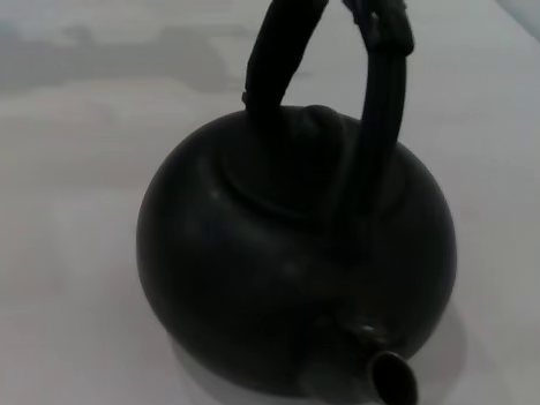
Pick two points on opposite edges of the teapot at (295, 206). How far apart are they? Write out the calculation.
True span ≈ 11.7 cm
Opposite edges: (141, 206), (447, 206)
Apparent span = 447 − 141 = 306 px
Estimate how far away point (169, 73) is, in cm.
45.0
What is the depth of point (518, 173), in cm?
42.5
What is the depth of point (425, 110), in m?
0.462
